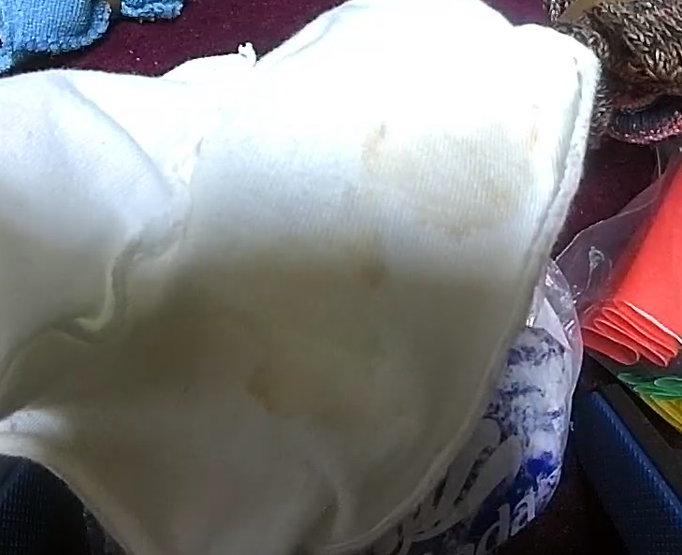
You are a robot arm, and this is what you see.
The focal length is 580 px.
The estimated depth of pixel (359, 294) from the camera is 67 millimetres.
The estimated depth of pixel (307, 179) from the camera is 68 millimetres.
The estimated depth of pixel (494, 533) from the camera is 75 millimetres.
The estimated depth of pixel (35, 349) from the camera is 59 millimetres.
